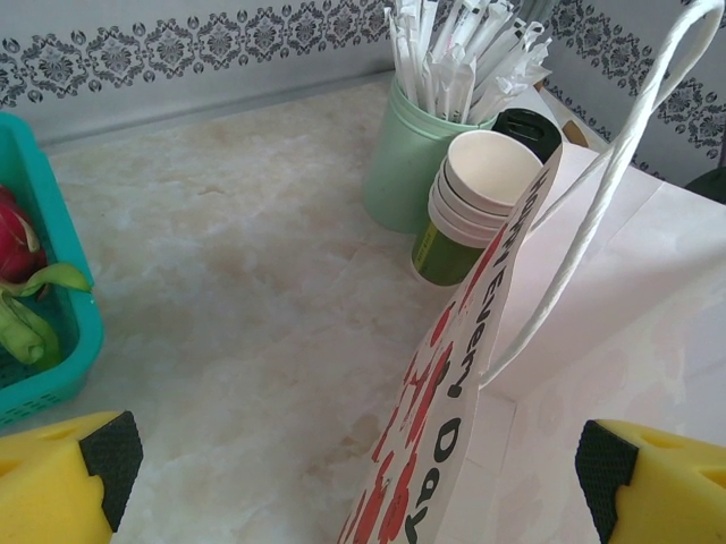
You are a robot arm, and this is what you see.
Measure the coffee near (x=529, y=127) to the spot at (x=74, y=431), straight line. Report lengths in cm. Reply in plain English.
That's roughly 50 centimetres.
Which is the far one, the spot at (x=691, y=287) or the coffee near (x=529, y=127)? Reply in plain English.
That would be the coffee near (x=529, y=127).
Distance from camera: which is greater, the spot at (x=74, y=431) or the spot at (x=483, y=526)? Reply in plain English.
The spot at (x=483, y=526) lies farther out.
Could you estimate how far the spot at (x=177, y=213) is from the camera, in cm? Reply in plain English.
It's roughly 48 centimetres from the lens.
depth from camera for the spot at (x=642, y=218)
Report lengths in cm. Reply in plain English.
Looks like 24 centimetres.
From this vantage point, how far off is the spot at (x=103, y=66), in cm? Reply in plain English.
Its depth is about 49 centimetres.
What depth does the camera see the spot at (x=220, y=353) at, in cm? Reply in plain English.
Somewhere near 40 centimetres.
